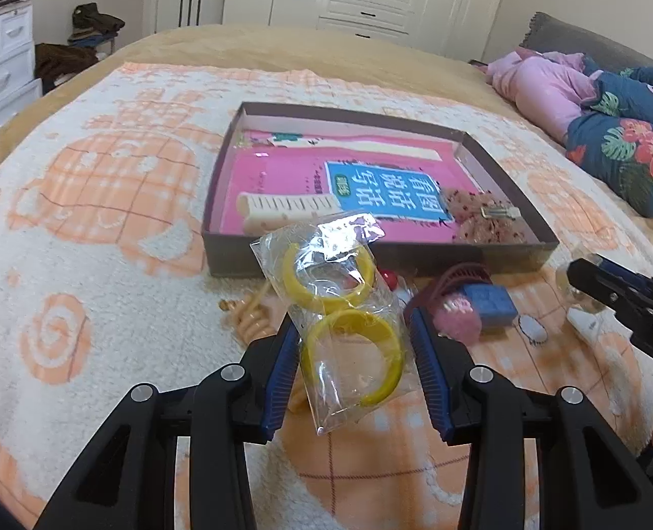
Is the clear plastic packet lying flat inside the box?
No, it is being held up in front of the box by the gripper.
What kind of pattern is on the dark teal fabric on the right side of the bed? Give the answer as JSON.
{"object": "dark teal fabric", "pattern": "floral and leaf print"}
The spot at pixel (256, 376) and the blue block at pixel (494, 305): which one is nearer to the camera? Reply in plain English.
Looking at the spot at pixel (256, 376) and the blue block at pixel (494, 305), what sits nearer the lens is the spot at pixel (256, 376).
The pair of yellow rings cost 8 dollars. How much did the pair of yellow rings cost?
8 dollars
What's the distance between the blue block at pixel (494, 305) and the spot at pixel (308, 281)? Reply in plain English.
From the blue block at pixel (494, 305) to the spot at pixel (308, 281) it is 143 mm.
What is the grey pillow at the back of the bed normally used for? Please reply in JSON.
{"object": "pillow", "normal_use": "resting the head on while sleeping or lying down"}
